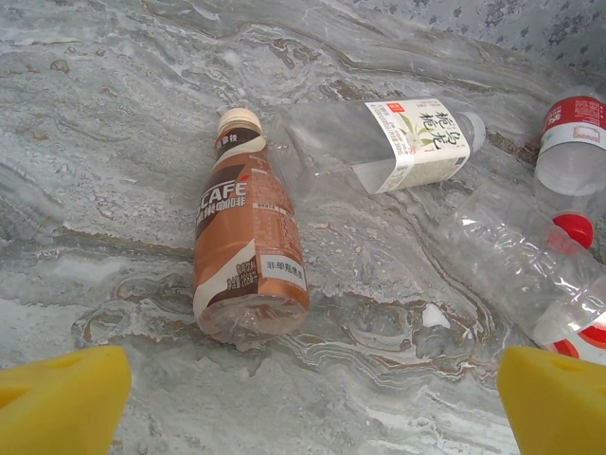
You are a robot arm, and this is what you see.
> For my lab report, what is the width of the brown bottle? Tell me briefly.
Approximately 5 cm.
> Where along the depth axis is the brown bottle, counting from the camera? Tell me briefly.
About 18 cm.
